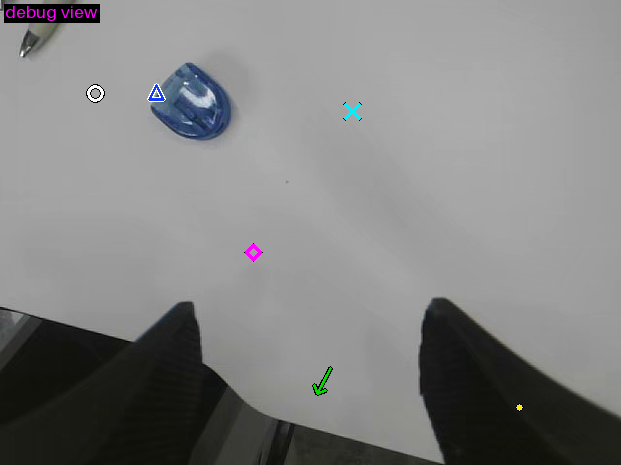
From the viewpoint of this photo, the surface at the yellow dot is 7.3 centimeters away.
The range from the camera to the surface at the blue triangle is 28.3 centimeters.
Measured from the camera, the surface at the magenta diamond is 29.0 centimeters away.
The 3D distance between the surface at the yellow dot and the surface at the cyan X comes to 22.3 centimeters.
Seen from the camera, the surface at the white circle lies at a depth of 28.5 centimeters.
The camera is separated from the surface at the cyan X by 27.7 centimeters.
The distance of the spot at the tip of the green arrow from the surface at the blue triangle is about 20.8 centimeters.
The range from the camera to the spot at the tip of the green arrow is 29.7 centimeters.
